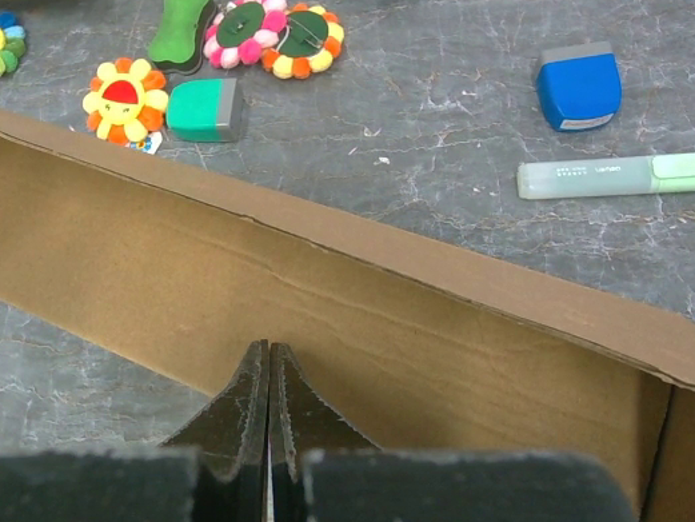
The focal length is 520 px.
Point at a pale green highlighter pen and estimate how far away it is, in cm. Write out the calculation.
Pixel: (660, 174)
Edge pixels: (611, 159), (613, 195)
Size in the image = √((613 - 611)² + (195 - 159)²) = 36 px
Actual size ≈ 2.2 cm
Distance from the camera = focal length × actual size / size in the image = 520 × 2.2 / 36 = 31.8 cm
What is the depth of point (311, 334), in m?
0.148
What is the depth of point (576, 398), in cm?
12.6
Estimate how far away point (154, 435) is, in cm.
33.5
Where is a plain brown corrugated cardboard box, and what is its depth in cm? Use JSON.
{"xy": [168, 262], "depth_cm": 16.6}
